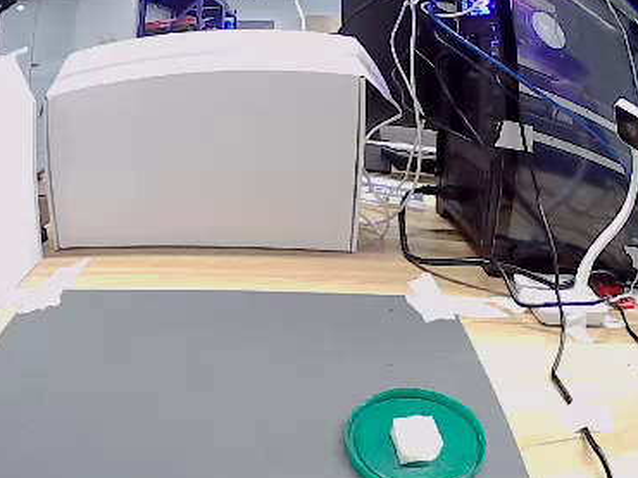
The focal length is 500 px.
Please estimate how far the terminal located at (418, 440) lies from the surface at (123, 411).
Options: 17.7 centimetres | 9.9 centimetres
17.7 centimetres
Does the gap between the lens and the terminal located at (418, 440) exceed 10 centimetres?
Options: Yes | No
Yes
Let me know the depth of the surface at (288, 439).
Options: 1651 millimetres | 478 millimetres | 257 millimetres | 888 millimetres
257 millimetres
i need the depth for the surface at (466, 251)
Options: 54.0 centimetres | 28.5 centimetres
54.0 centimetres
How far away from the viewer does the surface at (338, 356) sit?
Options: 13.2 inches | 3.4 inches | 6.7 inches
13.2 inches
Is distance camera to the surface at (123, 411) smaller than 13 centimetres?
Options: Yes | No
No
